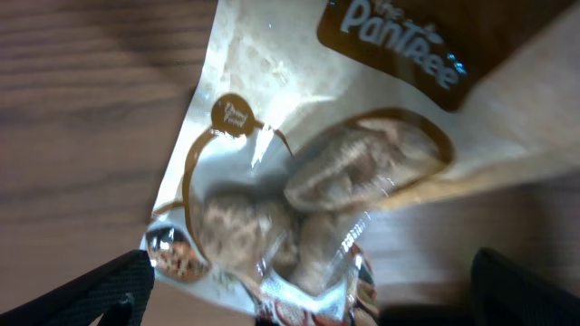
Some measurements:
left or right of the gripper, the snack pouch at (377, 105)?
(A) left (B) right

B

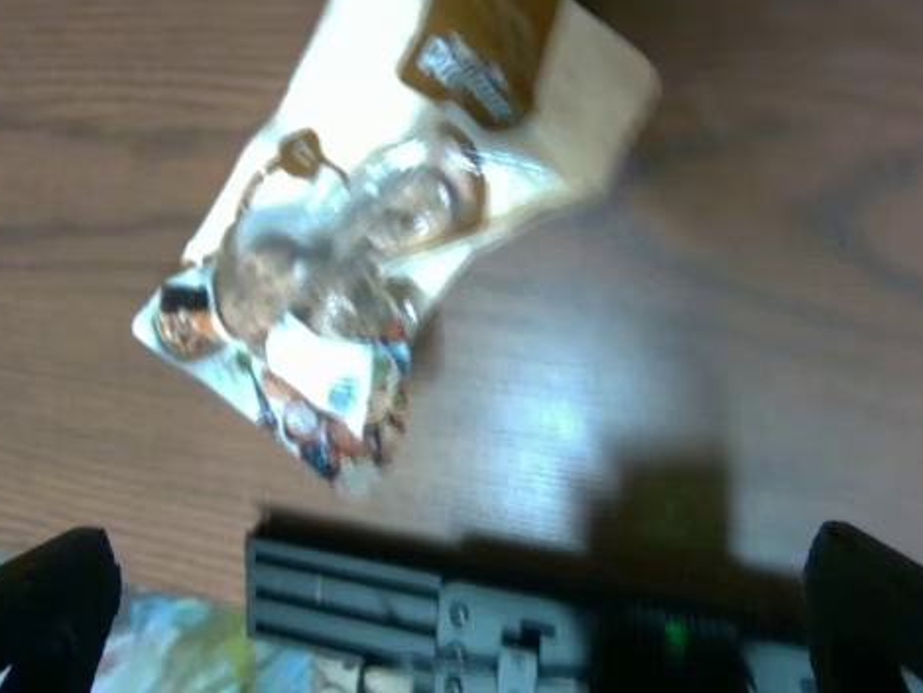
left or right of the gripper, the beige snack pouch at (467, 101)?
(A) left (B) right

B

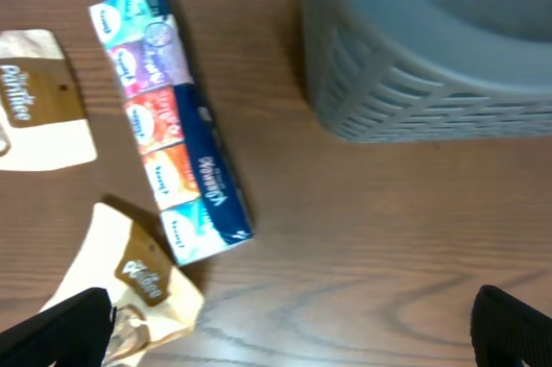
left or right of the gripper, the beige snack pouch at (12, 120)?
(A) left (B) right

A

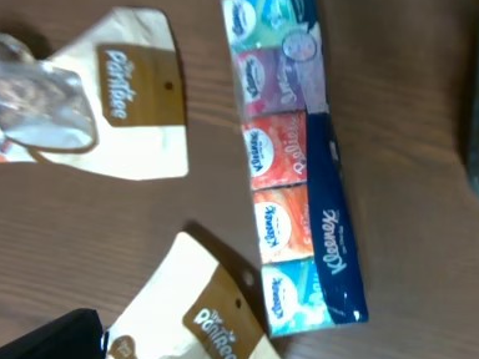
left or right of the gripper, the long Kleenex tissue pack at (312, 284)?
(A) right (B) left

A

